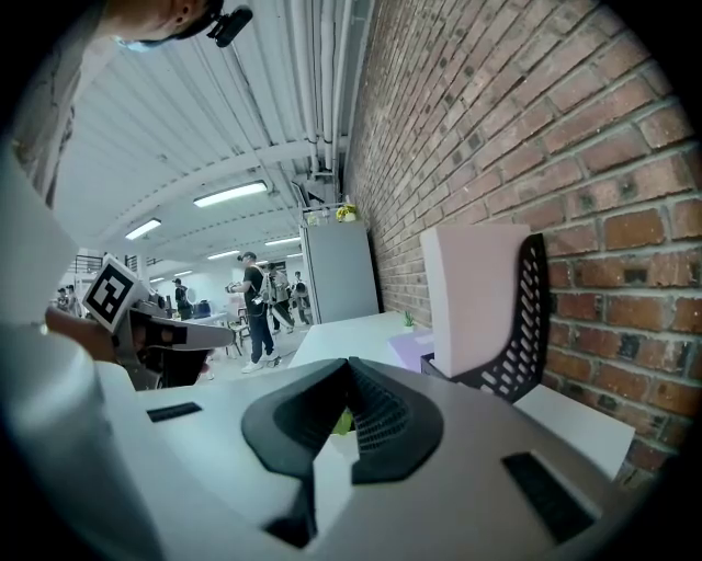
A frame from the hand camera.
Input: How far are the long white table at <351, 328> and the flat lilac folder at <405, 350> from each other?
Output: Approximately 0.505 m
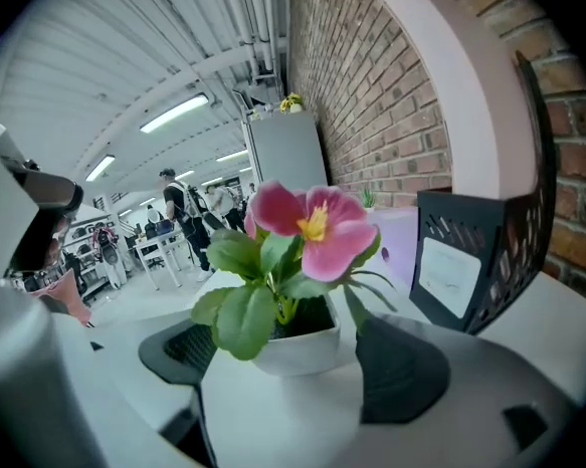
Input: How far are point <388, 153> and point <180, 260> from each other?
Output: Approximately 3.904 m
